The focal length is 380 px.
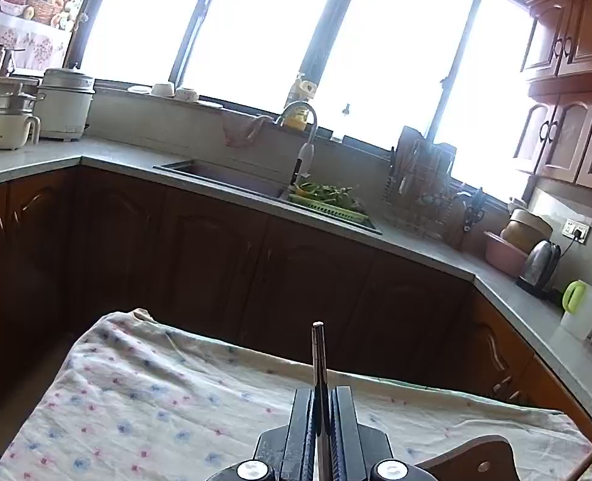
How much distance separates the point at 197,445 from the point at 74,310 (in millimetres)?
1265

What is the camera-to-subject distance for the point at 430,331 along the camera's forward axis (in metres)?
1.229

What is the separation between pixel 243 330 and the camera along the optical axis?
1.267 m

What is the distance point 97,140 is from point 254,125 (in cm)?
72.3

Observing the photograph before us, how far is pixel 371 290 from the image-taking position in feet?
3.955

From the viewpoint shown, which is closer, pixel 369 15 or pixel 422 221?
pixel 422 221

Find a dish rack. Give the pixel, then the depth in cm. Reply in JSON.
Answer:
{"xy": [422, 190], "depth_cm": 147.5}

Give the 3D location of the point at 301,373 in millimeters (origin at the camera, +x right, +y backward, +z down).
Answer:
(6, -438, 161)

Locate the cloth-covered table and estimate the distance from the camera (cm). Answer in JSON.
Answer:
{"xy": [142, 403], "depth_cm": 32.0}

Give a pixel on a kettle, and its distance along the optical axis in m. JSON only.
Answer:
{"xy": [541, 266], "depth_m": 1.214}

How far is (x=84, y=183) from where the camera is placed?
1.148 meters

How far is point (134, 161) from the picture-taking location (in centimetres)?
124.8

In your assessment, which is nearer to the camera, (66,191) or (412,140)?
(66,191)

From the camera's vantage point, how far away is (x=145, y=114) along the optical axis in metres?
1.629

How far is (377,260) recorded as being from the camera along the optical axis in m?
1.181

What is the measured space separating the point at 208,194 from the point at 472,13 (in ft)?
5.539

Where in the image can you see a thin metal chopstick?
(318, 354)

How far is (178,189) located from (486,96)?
5.240 ft

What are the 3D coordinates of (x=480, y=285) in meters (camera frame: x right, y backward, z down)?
(0.596, -1.111, 0.130)

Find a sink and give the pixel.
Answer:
(239, 178)

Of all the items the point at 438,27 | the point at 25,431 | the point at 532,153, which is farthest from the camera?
the point at 438,27

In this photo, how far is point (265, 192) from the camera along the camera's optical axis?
1.454 m
